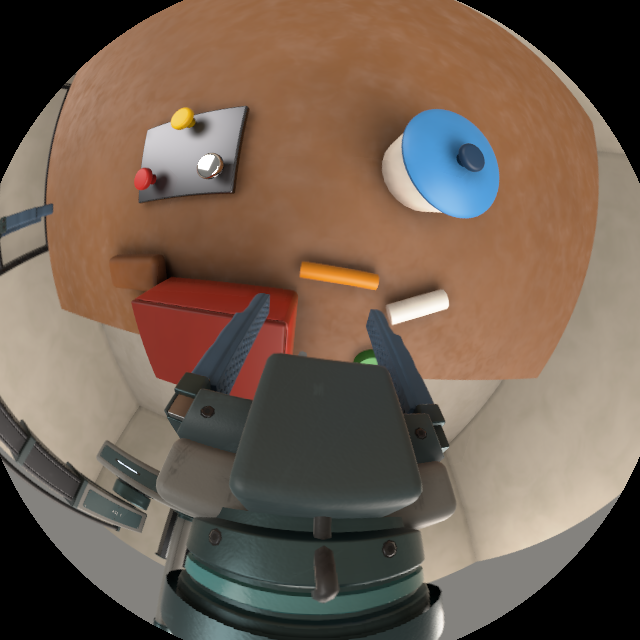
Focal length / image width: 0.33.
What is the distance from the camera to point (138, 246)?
0.249 metres

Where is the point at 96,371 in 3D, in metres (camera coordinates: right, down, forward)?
(-2.288, 0.527, 1.213)

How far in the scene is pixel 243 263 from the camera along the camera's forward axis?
10.63 inches

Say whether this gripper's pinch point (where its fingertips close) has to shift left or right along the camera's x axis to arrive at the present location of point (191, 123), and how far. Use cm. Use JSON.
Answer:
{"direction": "left", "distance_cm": 17.1}

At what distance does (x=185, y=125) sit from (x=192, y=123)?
0.069 ft

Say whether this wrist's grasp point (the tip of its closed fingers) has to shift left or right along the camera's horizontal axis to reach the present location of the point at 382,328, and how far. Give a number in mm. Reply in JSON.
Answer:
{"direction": "right", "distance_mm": 43}

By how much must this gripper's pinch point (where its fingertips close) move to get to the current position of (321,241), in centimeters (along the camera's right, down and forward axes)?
(0.2, -9.3, 8.7)

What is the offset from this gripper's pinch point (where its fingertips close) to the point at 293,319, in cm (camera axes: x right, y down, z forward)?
(-3.2, 0.7, 9.1)

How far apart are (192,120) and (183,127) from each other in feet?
0.072

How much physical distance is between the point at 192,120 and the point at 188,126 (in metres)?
0.010

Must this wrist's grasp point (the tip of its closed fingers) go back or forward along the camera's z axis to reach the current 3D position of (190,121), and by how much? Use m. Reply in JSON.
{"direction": "back", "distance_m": 0.027}

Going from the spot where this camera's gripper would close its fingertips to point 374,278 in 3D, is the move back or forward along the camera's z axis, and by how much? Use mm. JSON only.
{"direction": "forward", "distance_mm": 89}

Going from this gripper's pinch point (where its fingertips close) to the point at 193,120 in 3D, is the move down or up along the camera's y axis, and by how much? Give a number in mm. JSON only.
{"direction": "up", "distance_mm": 260}

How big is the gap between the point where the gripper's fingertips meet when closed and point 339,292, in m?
0.126

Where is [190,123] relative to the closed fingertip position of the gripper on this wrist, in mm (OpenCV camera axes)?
(-172, -254, -18)

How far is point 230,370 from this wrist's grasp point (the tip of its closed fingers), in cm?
9.4

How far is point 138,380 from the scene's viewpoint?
1.633 metres

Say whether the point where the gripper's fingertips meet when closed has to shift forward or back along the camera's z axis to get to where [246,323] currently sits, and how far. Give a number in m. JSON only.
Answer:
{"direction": "back", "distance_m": 0.049}

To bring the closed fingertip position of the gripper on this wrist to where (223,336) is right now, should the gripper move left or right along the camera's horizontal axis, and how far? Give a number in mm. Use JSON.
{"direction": "left", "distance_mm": 51}

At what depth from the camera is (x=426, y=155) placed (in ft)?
0.395
